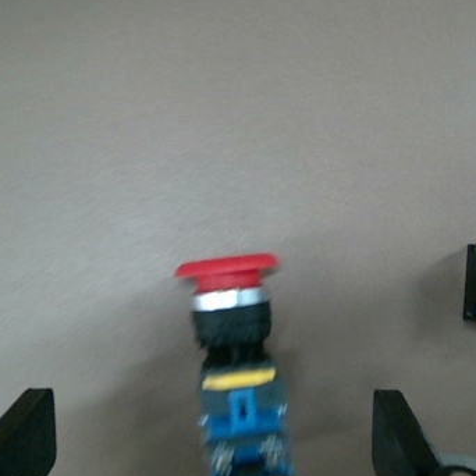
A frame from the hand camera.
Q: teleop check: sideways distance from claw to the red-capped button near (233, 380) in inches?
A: Estimate: 0.2 inches right.
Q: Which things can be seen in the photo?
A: A red-topped push-button switch, two dark gripper fingers and part of a black object at the right edge.
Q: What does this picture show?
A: A push-button switch with a red mushroom-shaped top lies on a plain grey surface, with dark gripper fingers at the lower left and right.
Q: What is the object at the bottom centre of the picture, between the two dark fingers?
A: A push-button switch
